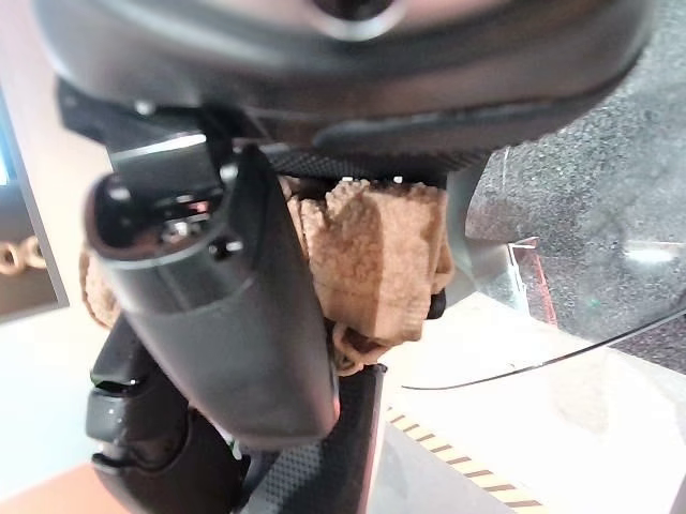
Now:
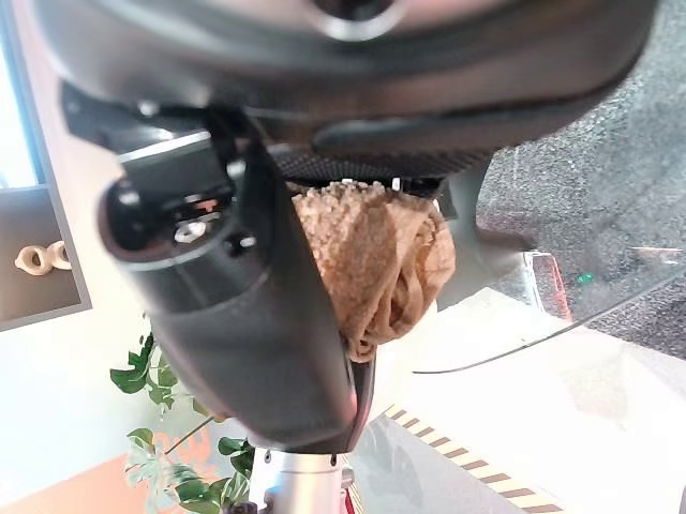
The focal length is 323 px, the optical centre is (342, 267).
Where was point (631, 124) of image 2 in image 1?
[621, 133]
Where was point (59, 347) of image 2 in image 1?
[35, 349]
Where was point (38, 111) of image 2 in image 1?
[9, 101]
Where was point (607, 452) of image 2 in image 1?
[588, 454]
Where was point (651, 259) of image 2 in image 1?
[636, 269]
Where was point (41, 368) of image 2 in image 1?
[16, 371]
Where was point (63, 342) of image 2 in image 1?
[39, 343]
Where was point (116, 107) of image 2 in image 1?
on the gripper
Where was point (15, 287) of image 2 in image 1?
out of view
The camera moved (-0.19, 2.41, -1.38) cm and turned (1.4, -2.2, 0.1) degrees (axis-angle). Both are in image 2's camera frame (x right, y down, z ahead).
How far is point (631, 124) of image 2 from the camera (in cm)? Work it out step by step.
In image 1: (621, 133)
Lens distortion: small
Corrected for the turn = (621, 133) rotated by (-1.4, 2.2, -0.1) degrees = (640, 137)
Parallax in y = 137 - 124 = 13 px
Pixels from centre = 137 - 267 = -130 px
Depth = (focal length * move down - pixels from centre * move ahead) / parallax = (323 * 2.41 - (-130) * (-1.38)) / 13 = (778.43 - 179.4) / 13 = 599.03 / 13 = 46.1 cm
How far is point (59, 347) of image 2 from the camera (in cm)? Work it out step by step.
In image 1: (35, 349)
Lens distortion: small
Corrected for the turn = (35, 349) rotated by (-1.4, 2.2, -0.1) degrees = (56, 355)
Parallax in y = 355 - 347 = 8 px, too small to triangulate
Depth by eye ≈ 109.9 cm
